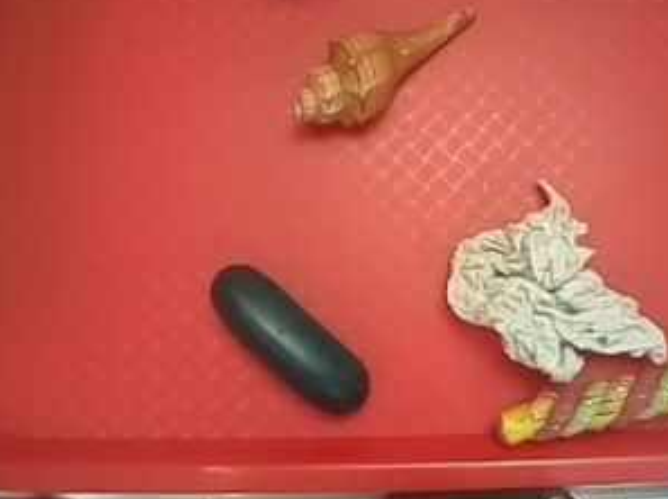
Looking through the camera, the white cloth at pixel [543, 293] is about 0.257 m away.
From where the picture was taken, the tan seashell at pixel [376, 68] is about 0.277 m away.
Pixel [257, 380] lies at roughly 0.289 m from the camera.
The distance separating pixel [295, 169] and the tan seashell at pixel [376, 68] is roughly 0.052 m.
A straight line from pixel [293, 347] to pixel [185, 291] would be 0.052 m long.
